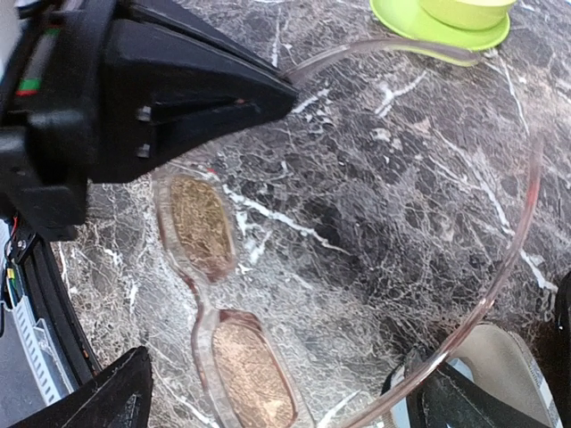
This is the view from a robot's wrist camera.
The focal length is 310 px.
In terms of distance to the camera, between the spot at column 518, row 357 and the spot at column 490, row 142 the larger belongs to the spot at column 490, row 142.
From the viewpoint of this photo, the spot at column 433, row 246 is 7.6 inches away.
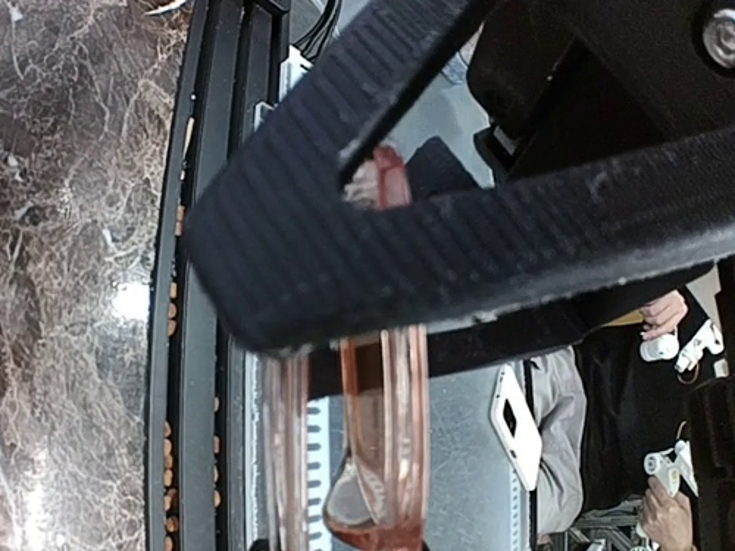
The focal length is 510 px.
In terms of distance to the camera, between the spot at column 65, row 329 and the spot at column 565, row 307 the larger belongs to the spot at column 65, row 329.
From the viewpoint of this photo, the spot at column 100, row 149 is 8.2 inches away.
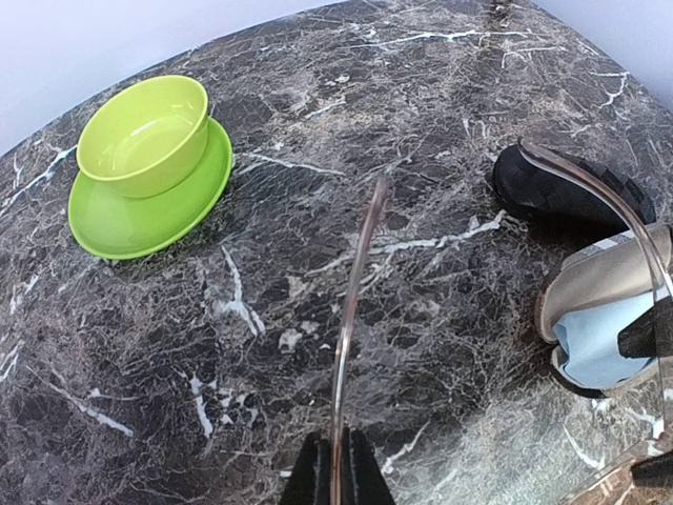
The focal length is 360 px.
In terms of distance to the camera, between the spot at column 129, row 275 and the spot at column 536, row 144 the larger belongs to the spot at column 536, row 144.
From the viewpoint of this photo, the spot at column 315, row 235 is 9.9 inches away.
